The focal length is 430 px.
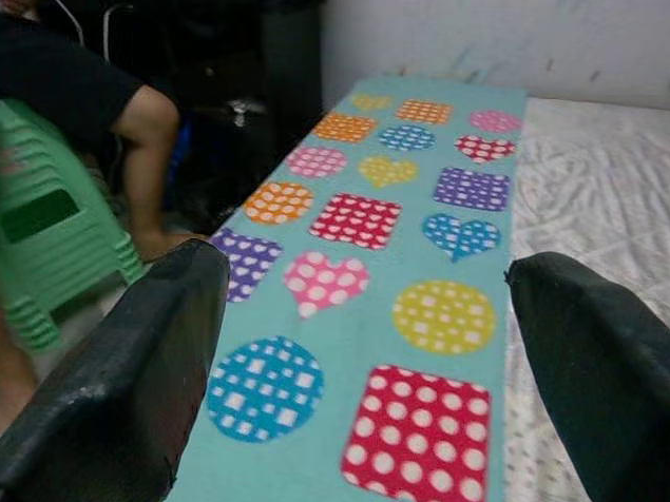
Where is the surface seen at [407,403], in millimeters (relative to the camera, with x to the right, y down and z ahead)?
(80, 167, 470)

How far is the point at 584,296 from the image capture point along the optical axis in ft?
0.244

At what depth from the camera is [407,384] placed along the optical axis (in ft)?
1.604

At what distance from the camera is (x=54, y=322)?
107.9cm

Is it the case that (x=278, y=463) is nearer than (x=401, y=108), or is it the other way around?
(x=278, y=463)

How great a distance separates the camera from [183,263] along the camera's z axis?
0.266 feet

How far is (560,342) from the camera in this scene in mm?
81

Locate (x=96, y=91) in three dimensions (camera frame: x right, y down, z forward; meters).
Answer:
(-0.525, -0.352, 0.941)

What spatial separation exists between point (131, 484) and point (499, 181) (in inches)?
33.88

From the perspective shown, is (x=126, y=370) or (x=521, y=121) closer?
(x=126, y=370)

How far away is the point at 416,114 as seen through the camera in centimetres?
107.9

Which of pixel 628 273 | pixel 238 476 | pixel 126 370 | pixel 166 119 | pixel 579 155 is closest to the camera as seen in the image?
pixel 126 370

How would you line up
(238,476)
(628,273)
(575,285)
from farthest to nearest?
(628,273)
(238,476)
(575,285)

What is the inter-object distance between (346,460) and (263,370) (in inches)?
5.73

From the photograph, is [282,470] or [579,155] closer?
[282,470]

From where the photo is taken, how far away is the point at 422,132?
1001mm

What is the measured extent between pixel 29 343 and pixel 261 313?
2.431 ft

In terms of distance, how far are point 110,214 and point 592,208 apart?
105.9 centimetres

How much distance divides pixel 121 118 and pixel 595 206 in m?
1.007

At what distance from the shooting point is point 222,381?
50.2 centimetres

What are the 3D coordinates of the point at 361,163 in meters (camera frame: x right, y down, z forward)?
(0.057, -0.181, 0.897)

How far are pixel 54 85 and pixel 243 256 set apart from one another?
2.024 ft

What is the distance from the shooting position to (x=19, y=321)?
3.149ft
